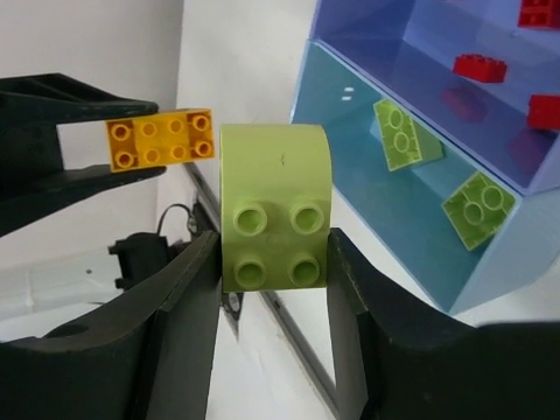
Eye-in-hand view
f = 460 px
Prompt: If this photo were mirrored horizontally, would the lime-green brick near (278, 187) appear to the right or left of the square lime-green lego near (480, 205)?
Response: right

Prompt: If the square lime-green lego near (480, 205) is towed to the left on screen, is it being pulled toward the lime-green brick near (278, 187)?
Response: yes

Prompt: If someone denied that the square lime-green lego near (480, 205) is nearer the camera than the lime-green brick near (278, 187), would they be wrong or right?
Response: right

